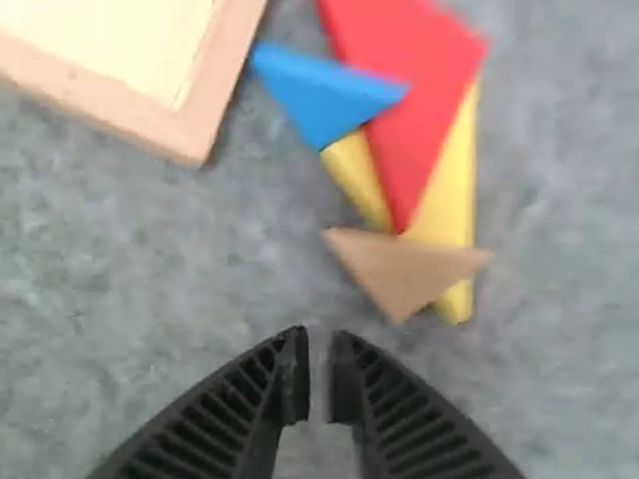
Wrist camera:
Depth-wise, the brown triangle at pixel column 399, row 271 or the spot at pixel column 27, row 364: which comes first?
spot at pixel column 27, row 364
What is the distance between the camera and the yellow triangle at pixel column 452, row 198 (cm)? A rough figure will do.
19
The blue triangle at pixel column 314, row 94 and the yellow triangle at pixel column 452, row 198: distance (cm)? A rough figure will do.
5
